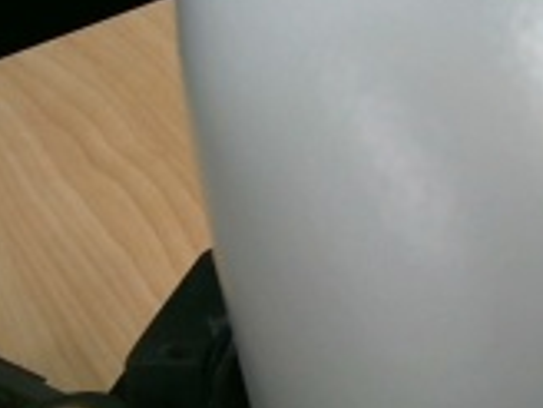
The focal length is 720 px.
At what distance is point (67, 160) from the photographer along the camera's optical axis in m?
0.410

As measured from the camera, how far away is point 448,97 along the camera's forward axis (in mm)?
53

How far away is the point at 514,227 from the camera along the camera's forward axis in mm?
51

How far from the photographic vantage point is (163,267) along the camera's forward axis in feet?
1.141

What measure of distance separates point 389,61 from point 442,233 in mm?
14

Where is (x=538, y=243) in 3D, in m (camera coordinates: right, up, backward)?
(0.020, -0.003, -0.051)

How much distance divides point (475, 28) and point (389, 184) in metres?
0.013

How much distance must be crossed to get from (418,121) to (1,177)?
15.10 inches

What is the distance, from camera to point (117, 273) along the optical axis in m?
0.350

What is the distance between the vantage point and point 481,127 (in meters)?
0.052

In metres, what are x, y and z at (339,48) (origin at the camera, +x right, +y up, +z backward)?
(0.005, 0.012, -0.056)

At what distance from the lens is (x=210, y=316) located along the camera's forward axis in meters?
0.082

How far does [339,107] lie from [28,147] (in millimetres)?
390

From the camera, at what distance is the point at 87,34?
493mm

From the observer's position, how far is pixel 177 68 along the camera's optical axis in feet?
1.494

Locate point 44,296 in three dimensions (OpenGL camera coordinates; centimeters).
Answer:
(-10.0, -4.3, -34.7)

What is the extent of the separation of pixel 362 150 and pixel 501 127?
0.035 feet
